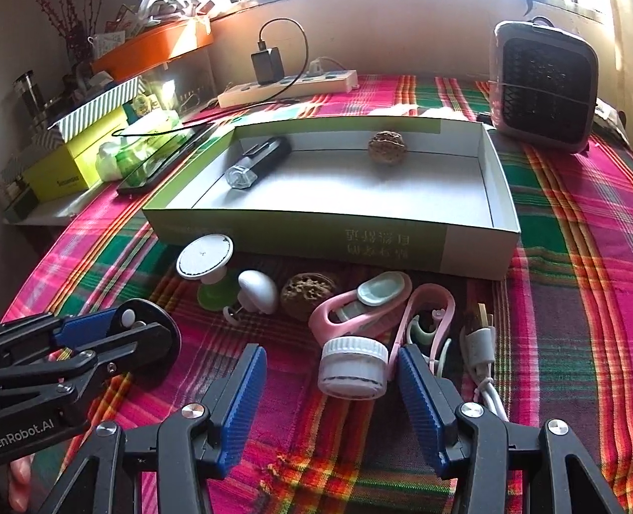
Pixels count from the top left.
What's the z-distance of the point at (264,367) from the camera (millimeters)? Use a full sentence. Looking through the camera, the point at (264,367) is about 115 millimeters away.
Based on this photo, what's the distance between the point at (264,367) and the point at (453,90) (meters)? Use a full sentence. As the crow flies, the point at (264,367) to the point at (453,90) is 0.493 meters.
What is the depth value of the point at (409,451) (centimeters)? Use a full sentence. Looking through the camera, the point at (409,451) is about 10.0 centimeters away.
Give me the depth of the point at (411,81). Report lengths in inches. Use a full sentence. The range from the camera to the point at (411,81) is 18.2 inches.
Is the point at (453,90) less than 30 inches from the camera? yes
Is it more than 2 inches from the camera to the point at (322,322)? yes
